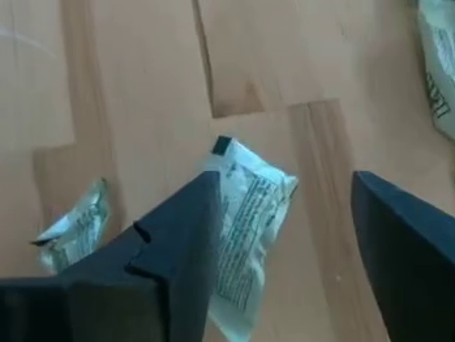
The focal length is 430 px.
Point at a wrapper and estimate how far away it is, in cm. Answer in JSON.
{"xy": [241, 235], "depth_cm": 12.2}
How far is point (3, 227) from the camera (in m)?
0.124
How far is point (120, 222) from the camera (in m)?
0.128
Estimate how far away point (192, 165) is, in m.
0.134
